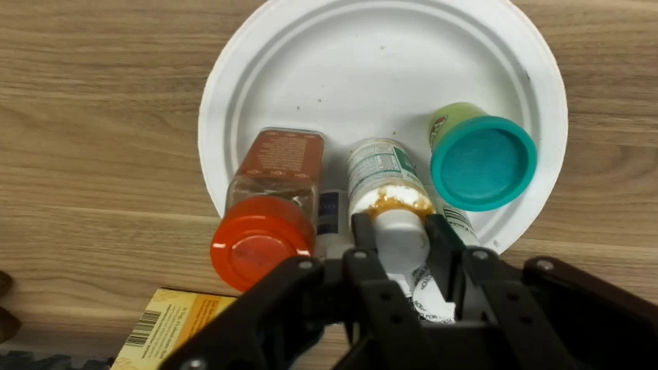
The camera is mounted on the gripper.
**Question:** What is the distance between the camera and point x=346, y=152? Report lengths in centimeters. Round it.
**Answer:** 25 cm

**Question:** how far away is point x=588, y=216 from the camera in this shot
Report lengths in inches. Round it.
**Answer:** 10 in

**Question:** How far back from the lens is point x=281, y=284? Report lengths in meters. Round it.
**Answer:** 0.11 m

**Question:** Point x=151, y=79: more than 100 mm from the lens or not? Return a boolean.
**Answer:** true

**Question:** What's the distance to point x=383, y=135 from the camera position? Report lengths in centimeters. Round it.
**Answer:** 24 cm

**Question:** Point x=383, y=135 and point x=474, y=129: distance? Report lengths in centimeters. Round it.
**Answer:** 7 cm

